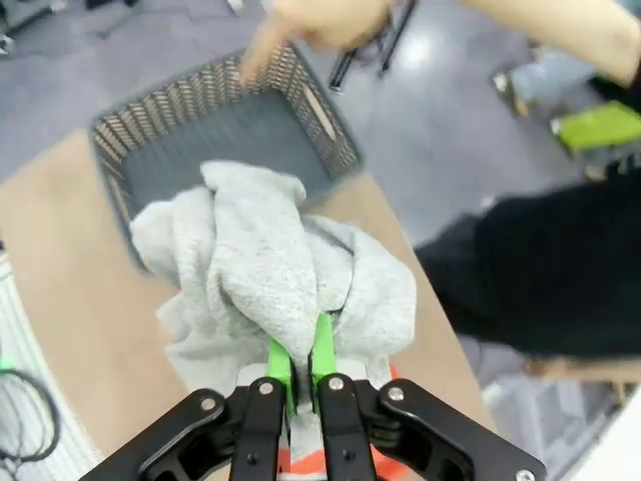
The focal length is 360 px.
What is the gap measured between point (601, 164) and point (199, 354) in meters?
2.737

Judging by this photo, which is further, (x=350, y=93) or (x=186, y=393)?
(x=350, y=93)

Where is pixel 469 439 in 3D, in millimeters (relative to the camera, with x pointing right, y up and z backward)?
(37, -47, -77)

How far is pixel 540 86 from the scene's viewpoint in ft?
4.971

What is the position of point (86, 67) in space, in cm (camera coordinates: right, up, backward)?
(-109.3, 85.2, -129.7)

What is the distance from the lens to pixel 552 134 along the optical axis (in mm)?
1830

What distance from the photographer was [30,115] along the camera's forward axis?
1.212 m

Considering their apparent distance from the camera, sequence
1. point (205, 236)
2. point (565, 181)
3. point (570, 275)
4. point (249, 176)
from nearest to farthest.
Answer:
point (205, 236) < point (249, 176) < point (570, 275) < point (565, 181)

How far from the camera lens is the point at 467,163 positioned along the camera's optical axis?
1641mm

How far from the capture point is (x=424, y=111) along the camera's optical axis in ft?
5.338

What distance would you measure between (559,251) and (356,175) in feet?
1.115

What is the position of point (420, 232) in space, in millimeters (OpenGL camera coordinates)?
(431, 73, -1537)

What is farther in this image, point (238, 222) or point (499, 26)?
point (499, 26)

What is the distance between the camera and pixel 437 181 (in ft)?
5.210

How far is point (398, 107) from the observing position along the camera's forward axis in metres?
1.597

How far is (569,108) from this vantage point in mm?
1919

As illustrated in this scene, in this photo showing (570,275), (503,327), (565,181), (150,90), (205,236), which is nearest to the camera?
(205,236)

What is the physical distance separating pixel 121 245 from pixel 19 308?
1.106ft

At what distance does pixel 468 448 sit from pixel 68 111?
1786 mm

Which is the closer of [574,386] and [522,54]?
[574,386]

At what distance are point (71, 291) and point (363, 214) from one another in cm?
46.7

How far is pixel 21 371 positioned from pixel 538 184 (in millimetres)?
2256

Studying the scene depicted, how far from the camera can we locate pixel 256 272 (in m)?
0.125
